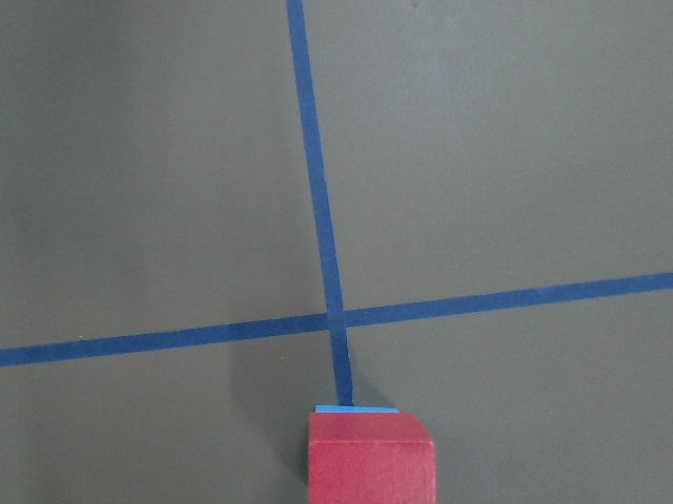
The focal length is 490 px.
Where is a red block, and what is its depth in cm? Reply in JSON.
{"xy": [368, 457], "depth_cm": 19.1}
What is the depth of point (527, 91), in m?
0.301
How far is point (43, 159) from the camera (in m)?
0.289
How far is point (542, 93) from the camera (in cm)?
30.1
